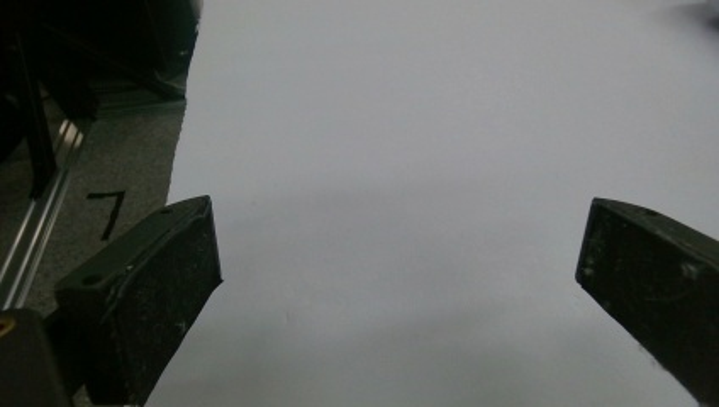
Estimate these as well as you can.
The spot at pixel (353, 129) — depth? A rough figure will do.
Approximately 22 centimeters
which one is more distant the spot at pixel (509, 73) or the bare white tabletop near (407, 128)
The spot at pixel (509, 73)
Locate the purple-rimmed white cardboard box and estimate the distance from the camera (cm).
Not in view
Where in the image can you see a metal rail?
(33, 221)
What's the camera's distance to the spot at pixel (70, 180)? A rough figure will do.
Approximately 91 centimeters
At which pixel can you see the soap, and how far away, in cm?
Not visible
